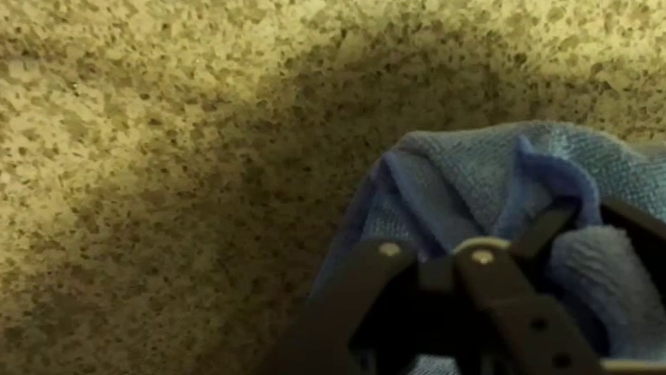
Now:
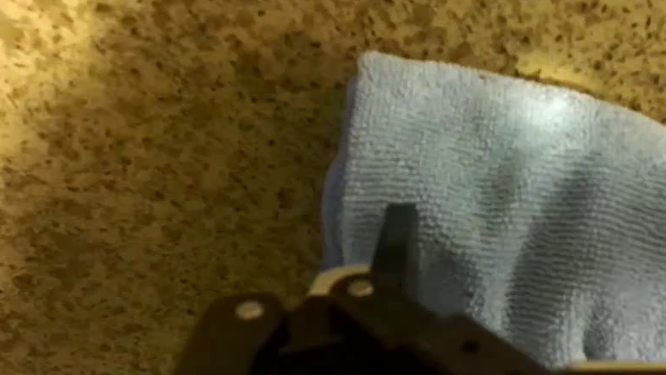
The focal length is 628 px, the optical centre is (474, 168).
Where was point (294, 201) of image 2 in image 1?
[264, 288]
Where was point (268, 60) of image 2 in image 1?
[269, 175]
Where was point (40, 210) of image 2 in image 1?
[51, 271]
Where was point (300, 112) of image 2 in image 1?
[284, 217]
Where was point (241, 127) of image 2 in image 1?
[236, 223]
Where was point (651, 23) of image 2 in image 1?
hidden
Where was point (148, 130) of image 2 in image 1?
[161, 216]
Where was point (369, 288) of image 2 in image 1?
on the gripper
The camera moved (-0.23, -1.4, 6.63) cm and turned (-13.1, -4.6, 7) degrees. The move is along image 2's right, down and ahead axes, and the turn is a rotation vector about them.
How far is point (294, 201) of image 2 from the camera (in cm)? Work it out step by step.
In image 1: (264, 288)
Lens distortion: small
With the camera's turn undone = (264, 288) rotated by (13.1, 4.6, -7) degrees = (329, 163)
Disparity in y = 163 - 201 = -38 px
Pixels from centre = 163 - 168 = -5 px
Depth = (focal length * move down - pixels from centre * move ahead) / disparity = (628 * (-1.4) - (-5) * 6.63) / (-38) = (-879.2 - (-33.15)) / (-38) = -846.05 / (-38) = 22.3 cm
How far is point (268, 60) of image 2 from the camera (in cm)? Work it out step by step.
In image 1: (269, 175)
Lens distortion: small
With the camera's turn undone = (269, 175) rotated by (13.1, 4.6, -7) degrees = (314, 53)
Disparity in x = 314 - 268 = 46 px
Pixels from centre = 314 - 474 = -160 px
Depth = (focal length * move right - pixels from centre * move ahead) / disparity = (628 * (-0.23) - (-160) * 6.63) / 46 = (-144.44 - (-1060.8)) / 46 = 916.36 / 46 = 19.9 cm
